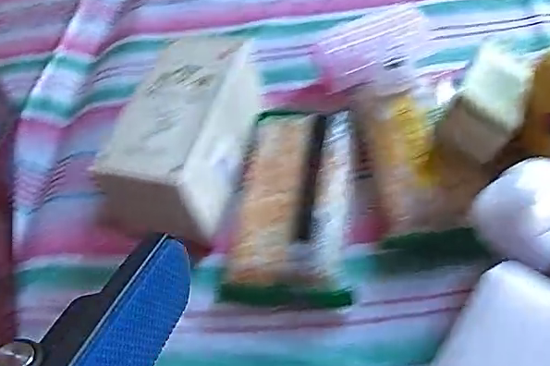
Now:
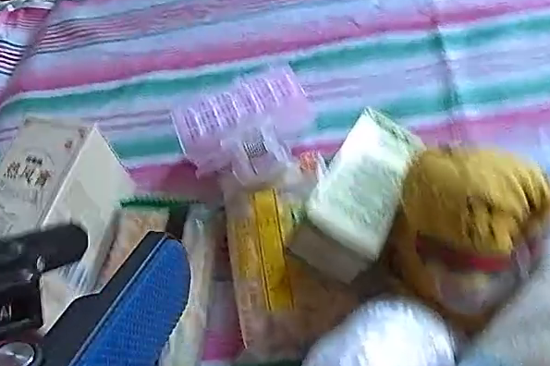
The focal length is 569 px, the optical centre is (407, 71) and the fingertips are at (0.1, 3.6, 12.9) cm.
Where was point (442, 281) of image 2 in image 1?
out of view
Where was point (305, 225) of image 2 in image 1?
[456, 110]
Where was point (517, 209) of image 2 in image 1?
out of view
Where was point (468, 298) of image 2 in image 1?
out of view
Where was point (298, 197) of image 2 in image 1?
[431, 102]
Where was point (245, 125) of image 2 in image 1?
[384, 45]
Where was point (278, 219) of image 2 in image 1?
[416, 119]
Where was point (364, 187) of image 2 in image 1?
[499, 84]
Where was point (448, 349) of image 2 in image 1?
out of view
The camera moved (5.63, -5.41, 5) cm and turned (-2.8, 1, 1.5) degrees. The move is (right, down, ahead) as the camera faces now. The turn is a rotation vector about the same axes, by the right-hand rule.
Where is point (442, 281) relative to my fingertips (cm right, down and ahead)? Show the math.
Match in image 1: out of view, so can't triangulate
Estimated depth ≈ 19.0 cm
Right of the camera ≈ 1.2 cm
Down from the camera ≈ 7.4 cm
From the fingertips = (right, down, depth) − fingertips = (1.2, 7.4, 19.0) − (0.1, 3.6, 12.9) = (1.1, 3.8, 6.1) cm
Is that point where the fingertips would close? no
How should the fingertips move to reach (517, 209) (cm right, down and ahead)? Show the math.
Match in image 1: out of view, so can't triangulate
Estimated depth ≈ 19.1 cm
Right of the camera ≈ 3.8 cm
Down from the camera ≈ 4.8 cm
From the fingertips = (right, down, depth) − fingertips = (3.8, 4.8, 19.1) − (0.1, 3.6, 12.9) = (3.7, 1.2, 6.2) cm
Is that point where the fingertips would close? no
